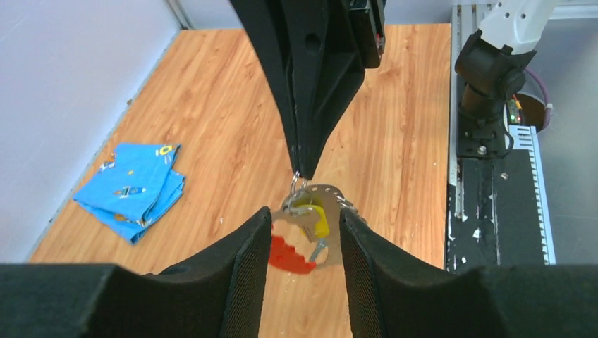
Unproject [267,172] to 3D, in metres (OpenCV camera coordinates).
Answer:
(-0.066, 0.001, 0.552)

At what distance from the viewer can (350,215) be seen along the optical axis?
5.12 inches

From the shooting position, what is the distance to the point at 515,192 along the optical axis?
0.443 meters

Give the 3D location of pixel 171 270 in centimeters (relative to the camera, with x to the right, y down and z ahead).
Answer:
(-3.2, 2.4, 7.4)

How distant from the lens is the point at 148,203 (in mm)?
541

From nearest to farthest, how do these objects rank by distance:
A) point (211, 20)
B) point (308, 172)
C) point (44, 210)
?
point (308, 172) < point (44, 210) < point (211, 20)

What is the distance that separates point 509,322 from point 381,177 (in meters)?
0.483

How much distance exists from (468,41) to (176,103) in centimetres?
59.5

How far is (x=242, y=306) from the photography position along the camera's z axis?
0.087m

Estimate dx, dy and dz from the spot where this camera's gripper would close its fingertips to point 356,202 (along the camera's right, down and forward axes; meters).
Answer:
(0.084, 0.030, 0.340)

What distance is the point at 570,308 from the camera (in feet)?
0.103

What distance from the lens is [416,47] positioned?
641 mm

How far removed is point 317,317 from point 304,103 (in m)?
0.345

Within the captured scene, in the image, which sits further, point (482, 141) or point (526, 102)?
point (526, 102)

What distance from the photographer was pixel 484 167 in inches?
18.64

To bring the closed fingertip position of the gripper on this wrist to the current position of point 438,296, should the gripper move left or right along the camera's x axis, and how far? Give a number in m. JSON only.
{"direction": "right", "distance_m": 0.021}

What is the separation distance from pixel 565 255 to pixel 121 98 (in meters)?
0.907

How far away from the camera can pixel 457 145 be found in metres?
0.502

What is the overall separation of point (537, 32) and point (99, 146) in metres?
0.827

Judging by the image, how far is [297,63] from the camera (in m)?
0.151

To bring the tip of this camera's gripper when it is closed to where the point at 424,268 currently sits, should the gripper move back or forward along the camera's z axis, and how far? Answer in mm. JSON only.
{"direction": "back", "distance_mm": 73}

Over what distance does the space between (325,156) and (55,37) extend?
1.883 ft

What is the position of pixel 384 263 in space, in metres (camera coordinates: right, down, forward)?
(0.021, 0.024, 0.080)

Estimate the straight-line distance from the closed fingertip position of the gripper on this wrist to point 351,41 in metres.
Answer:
0.097

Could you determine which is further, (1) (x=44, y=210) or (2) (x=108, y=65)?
(2) (x=108, y=65)

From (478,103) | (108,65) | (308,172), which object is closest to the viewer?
(308,172)

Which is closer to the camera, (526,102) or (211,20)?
(526,102)
